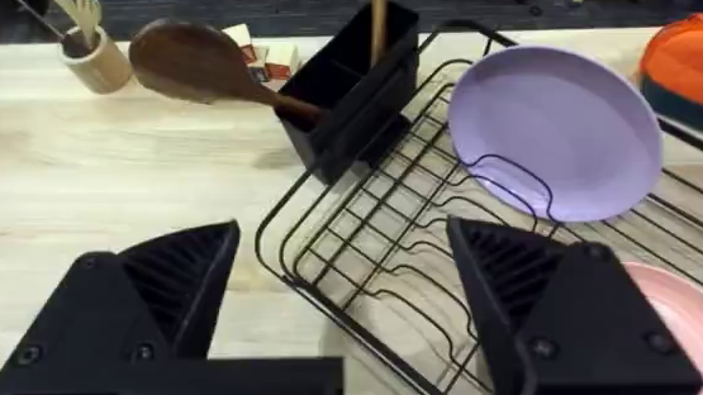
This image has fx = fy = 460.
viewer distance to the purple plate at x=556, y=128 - 407 millimetres.
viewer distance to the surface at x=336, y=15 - 1808 millimetres.
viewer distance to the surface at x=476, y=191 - 481 millimetres.
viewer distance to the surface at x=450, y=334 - 429 millimetres.
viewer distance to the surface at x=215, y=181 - 505 millimetres.
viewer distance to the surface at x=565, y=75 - 366 millimetres.
